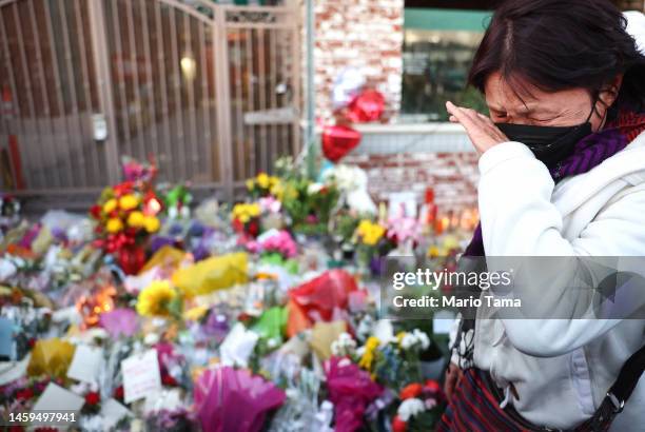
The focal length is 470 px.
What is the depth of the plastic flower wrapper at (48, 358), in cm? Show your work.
Edge pixels: (29, 358), (72, 358)
Physical size ≈ 16.6 cm
Size in the image = 72 - 29 = 43 px
Depth = focal length × physical size / size in the image = 470 × 16.6 / 43 = 181.4 cm
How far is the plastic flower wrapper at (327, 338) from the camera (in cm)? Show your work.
Edge pixels: (343, 321), (320, 360)
Physical size ≈ 18.5 cm
Size in the image = √((343 - 320)² + (360 - 321)²) = 45 px
Depth = focal length × physical size / size in the image = 470 × 18.5 / 45 = 193.2 cm
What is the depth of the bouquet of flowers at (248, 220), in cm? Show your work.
Edge pixels: (247, 202), (247, 239)
Physical size ≈ 25.0 cm
Size in the image = 239 - 202 = 37 px
Depth = focal length × physical size / size in the image = 470 × 25.0 / 37 = 317.6 cm
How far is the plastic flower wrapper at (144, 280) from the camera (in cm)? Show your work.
Edge pixels: (123, 286), (163, 272)
Physical size ≈ 22.2 cm
Size in the image = √((163 - 123)² + (286 - 272)²) = 42 px
Depth = focal length × physical size / size in the image = 470 × 22.2 / 42 = 248.4 cm
